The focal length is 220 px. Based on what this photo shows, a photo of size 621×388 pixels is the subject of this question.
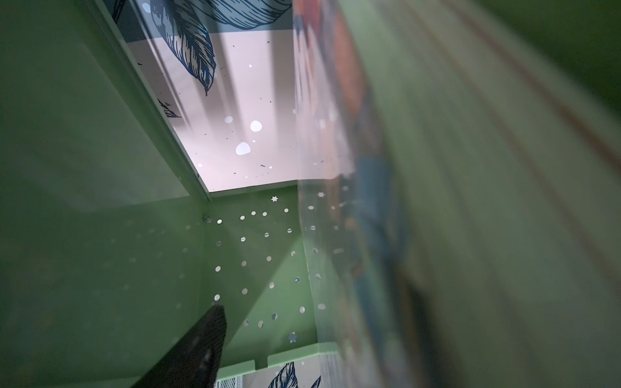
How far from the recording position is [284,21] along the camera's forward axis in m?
0.315

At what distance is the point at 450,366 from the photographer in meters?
0.061

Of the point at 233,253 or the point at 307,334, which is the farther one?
the point at 233,253

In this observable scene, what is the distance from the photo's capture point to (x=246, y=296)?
24.2cm

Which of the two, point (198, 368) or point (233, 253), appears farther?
point (233, 253)

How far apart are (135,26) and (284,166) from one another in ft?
1.067

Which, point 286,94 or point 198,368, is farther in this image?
point 286,94

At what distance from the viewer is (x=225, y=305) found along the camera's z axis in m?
0.236

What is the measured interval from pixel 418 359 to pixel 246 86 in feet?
1.310

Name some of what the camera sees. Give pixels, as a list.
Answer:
- cover (471, 201)

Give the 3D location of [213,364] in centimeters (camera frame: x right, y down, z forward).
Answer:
(-3.7, 6.2, 8.3)

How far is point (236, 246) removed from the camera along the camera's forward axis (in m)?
0.274

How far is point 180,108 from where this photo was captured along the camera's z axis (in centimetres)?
38.2

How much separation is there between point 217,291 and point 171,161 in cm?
14.2

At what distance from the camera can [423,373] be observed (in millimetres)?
71

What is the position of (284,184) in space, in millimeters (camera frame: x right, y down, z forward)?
(-37, -8, 325)

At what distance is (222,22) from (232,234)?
274 mm

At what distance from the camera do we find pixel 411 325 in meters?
0.078
